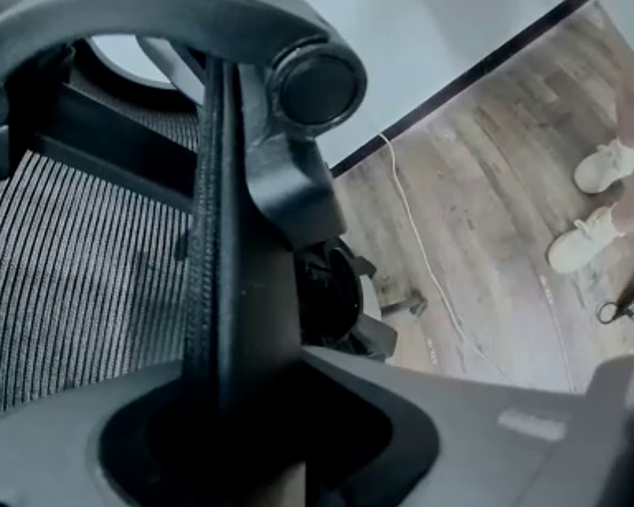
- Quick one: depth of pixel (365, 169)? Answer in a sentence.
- Measured from the camera, pixel (365, 169) is 1.163 metres away.
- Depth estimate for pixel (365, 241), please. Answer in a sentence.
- The camera's distance to pixel (365, 241) comes out to 1.114 metres.
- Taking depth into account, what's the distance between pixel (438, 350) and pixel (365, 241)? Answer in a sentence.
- The distance from pixel (438, 350) to pixel (365, 241) is 0.515 metres.
